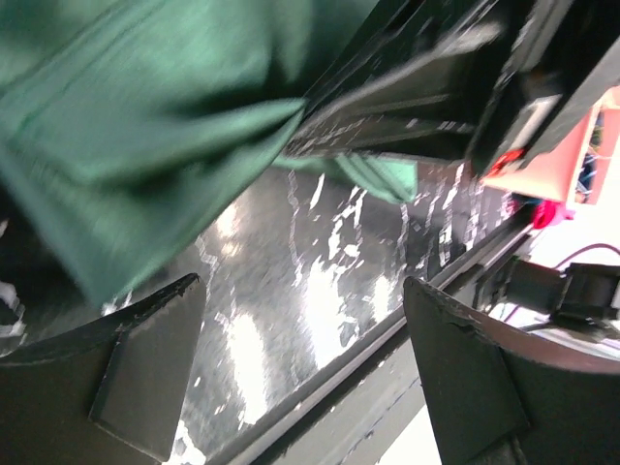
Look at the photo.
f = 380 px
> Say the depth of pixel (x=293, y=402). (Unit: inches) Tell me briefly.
It's about 9.5 inches away.
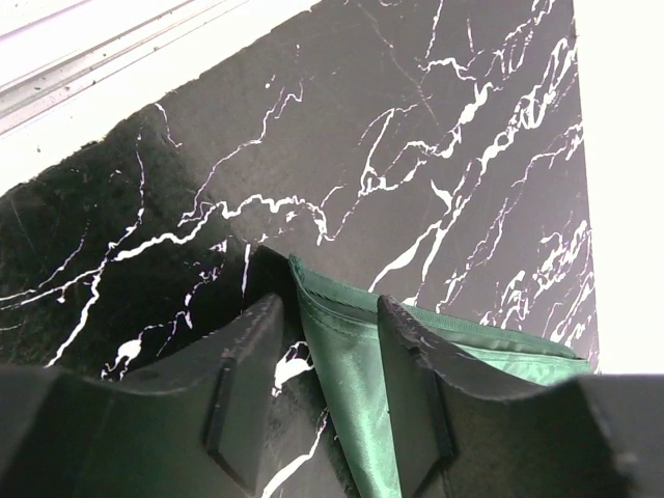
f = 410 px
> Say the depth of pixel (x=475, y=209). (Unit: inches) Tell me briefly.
It's about 9.4 inches away.
